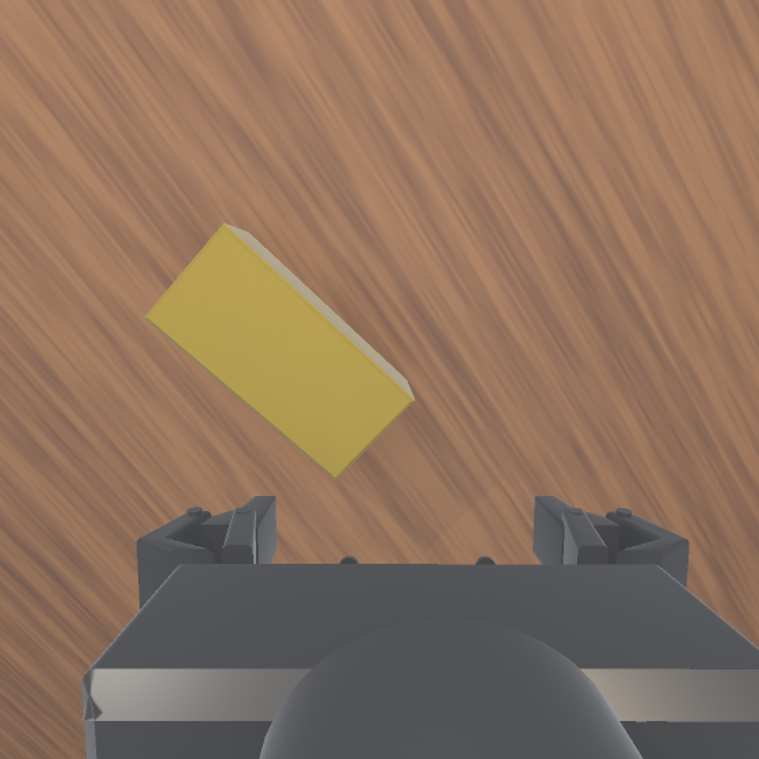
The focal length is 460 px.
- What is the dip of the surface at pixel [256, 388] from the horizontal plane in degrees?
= 0
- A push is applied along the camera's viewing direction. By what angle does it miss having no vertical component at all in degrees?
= 77
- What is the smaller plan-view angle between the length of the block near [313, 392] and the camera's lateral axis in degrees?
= 44
